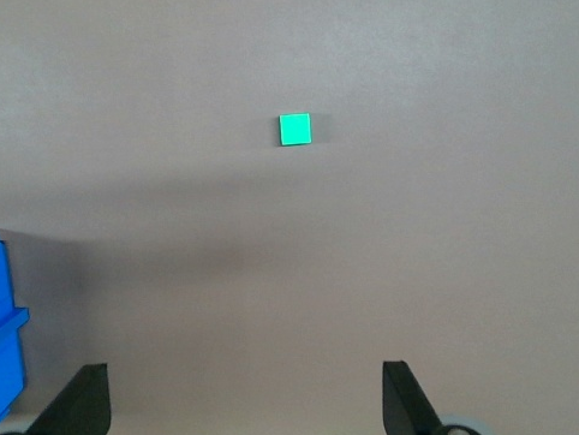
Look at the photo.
Prompt: Compute the up-down displacement of the green cube from the gripper's pointing axis in the gripper's own frame.
Response: up by 10.6 cm

Prompt: How far does the arm still need to advance before the fingertips are even with the green cube?
Response: about 41.6 cm

Prompt: Check whether the green cube lies right of the TCP.
Response: yes

